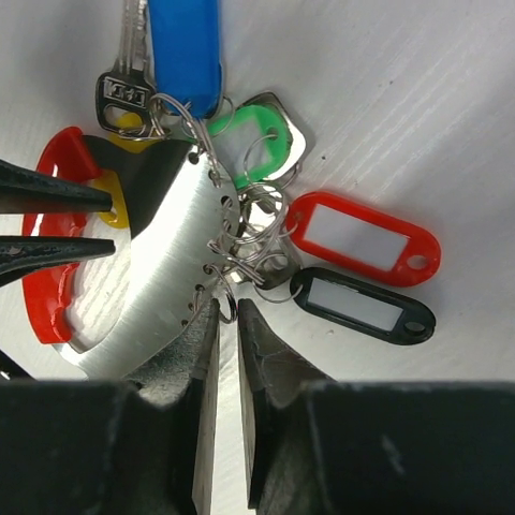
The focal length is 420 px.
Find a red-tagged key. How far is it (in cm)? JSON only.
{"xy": [378, 246], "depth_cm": 13.2}
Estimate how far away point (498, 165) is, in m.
0.110
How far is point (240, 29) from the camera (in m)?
0.119
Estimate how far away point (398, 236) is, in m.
0.128
